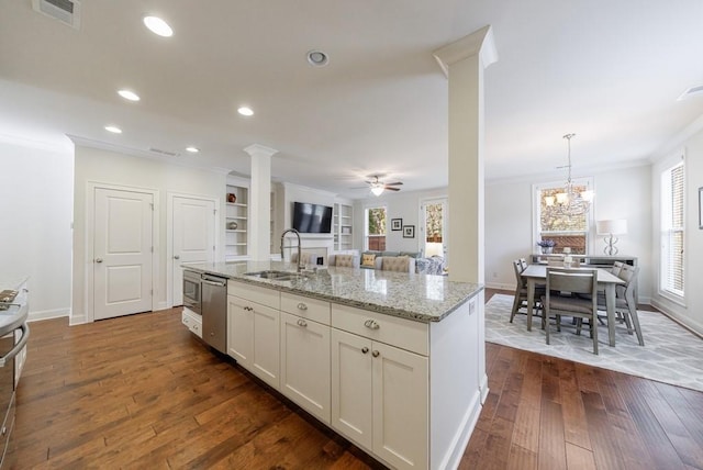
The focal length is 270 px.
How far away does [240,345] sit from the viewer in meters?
2.39

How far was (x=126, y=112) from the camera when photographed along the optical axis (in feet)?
9.76

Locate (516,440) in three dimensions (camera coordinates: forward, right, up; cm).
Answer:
(164, 101, -126)

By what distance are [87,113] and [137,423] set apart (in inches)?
129

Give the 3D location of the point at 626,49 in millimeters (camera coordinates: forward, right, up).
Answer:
(2002, 2061, 1386)

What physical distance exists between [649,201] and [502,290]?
9.92 ft

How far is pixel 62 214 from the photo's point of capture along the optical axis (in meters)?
4.19

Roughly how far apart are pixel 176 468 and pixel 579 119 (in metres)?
4.87

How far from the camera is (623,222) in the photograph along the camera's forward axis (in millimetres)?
4730

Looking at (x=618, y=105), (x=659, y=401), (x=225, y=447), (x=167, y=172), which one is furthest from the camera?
(x=167, y=172)

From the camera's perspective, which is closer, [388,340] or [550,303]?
[388,340]

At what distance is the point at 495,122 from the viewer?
3.26 m

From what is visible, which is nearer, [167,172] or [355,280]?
[355,280]

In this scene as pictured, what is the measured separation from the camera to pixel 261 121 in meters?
3.21

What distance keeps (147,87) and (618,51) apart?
12.9ft

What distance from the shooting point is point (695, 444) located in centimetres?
160

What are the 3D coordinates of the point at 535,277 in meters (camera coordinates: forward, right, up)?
(3.28, 2.26, -0.52)

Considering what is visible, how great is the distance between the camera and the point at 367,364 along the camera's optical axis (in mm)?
1410

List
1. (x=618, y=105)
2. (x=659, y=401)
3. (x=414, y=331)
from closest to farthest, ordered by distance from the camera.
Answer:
(x=414, y=331) < (x=659, y=401) < (x=618, y=105)

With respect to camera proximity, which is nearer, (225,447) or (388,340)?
(388,340)

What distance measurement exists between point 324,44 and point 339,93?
65 cm

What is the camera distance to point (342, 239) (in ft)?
29.7

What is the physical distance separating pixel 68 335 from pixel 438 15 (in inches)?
204
